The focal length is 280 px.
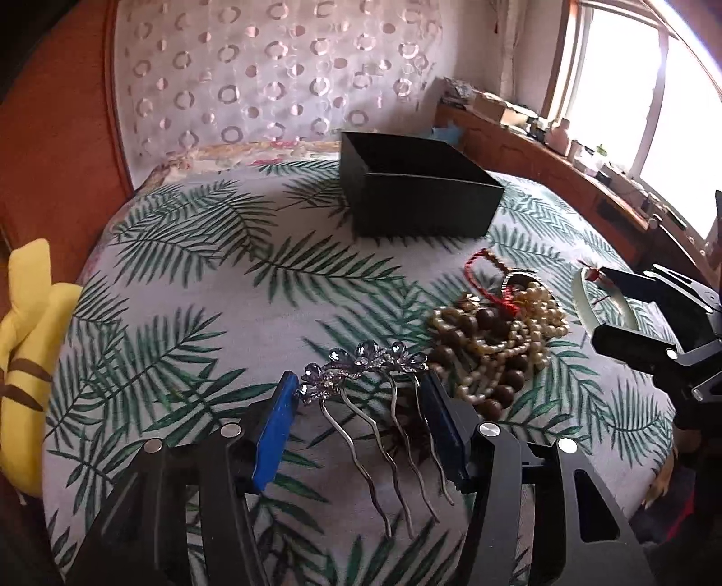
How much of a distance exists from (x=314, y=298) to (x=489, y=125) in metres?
1.887

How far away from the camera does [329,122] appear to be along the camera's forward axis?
171.4 centimetres

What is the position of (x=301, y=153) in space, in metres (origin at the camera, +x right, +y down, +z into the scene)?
(-0.271, -0.703, 1.108)

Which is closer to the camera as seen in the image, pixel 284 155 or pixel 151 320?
pixel 151 320

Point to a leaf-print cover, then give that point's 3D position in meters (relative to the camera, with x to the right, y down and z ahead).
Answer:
(190, 289), at (-0.120, -0.013, 0.168)

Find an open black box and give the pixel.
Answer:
(420, 199)

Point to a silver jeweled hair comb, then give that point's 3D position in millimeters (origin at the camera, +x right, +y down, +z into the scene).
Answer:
(366, 361), at (3, 27, 136)

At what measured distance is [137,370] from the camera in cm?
12.3

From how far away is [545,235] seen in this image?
27.7cm

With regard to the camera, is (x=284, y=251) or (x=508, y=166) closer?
(x=284, y=251)

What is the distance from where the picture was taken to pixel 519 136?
1.196m

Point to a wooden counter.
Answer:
[587,189]

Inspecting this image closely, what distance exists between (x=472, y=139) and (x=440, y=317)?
1954 mm

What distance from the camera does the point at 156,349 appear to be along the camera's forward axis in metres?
0.135

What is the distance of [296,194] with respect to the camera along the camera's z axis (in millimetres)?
262

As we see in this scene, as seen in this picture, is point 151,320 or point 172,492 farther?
point 151,320

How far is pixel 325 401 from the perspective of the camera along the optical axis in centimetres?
13.1

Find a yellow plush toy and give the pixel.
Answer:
(27, 352)

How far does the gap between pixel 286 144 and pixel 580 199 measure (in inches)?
58.41

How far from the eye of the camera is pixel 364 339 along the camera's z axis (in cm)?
15.8

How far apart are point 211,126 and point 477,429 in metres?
2.177

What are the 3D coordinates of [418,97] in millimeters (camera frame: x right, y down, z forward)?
(454, -1632, 1675)
